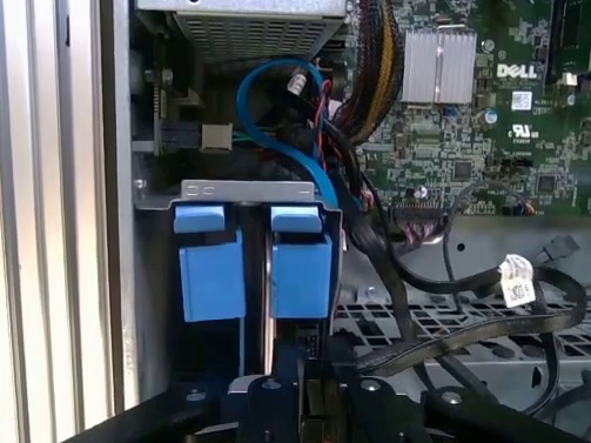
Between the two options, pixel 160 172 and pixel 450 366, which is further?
pixel 450 366

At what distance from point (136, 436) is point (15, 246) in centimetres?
26.2

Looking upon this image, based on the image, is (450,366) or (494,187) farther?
(494,187)

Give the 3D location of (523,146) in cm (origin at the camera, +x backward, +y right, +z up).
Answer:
(-30.3, 14.6, 4.8)

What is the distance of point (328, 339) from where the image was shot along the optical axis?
0.539 feet

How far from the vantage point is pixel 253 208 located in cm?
16.0

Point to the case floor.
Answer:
(483, 330)

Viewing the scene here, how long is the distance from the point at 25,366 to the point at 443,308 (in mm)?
290

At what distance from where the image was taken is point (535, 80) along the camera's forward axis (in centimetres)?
29.6

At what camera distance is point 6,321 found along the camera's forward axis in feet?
1.012

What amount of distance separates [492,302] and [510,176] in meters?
0.085

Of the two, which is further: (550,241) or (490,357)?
(550,241)

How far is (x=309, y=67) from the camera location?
0.645ft

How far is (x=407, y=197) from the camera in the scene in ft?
0.984

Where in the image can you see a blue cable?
(275, 145)

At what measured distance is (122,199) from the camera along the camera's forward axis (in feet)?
0.448

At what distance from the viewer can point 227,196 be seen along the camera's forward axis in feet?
0.501

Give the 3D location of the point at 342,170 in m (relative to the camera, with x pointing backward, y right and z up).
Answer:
(-0.220, 0.022, 0.024)

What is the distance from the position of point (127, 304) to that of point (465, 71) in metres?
0.238
